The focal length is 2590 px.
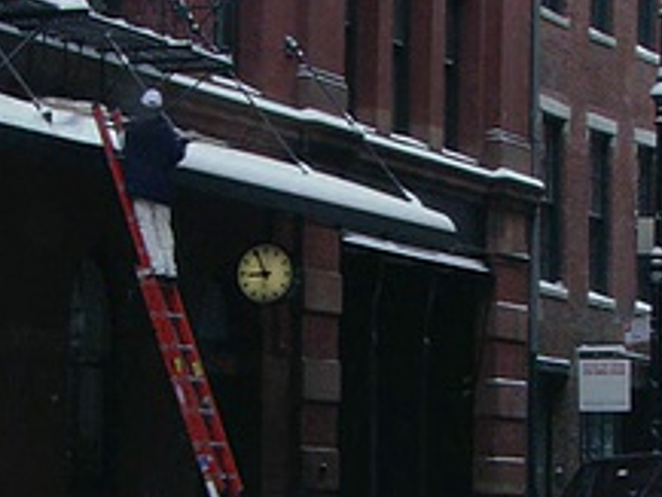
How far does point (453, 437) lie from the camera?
1408 inches

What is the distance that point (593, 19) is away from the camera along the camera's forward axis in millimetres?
40067

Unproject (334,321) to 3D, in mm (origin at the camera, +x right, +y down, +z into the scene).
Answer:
(34, 869, 30807)

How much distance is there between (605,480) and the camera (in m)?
24.8

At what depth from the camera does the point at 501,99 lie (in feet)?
118

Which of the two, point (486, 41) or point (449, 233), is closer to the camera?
point (449, 233)

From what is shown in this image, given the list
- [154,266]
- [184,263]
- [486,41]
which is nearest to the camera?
[154,266]

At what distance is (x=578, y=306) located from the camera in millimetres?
39006

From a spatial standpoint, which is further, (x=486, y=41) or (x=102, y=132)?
(x=486, y=41)

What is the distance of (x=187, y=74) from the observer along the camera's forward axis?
26221mm

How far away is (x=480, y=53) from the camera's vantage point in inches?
1409

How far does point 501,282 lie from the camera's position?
35.8m

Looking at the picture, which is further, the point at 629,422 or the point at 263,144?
the point at 629,422

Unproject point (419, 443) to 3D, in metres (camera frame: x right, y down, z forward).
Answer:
(1.18, 2.61, 34.85)

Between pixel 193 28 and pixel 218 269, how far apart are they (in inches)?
140

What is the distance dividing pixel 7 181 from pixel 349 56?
902cm

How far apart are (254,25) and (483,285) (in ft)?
26.0

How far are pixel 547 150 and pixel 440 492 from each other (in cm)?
574

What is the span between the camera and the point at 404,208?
2721cm

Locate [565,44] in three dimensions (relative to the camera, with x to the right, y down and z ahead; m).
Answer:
(3.44, -3.01, 38.57)

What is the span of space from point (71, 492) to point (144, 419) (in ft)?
4.67

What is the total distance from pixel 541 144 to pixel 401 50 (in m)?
3.99

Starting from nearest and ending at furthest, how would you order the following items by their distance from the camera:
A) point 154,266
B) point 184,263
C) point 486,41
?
point 154,266, point 184,263, point 486,41
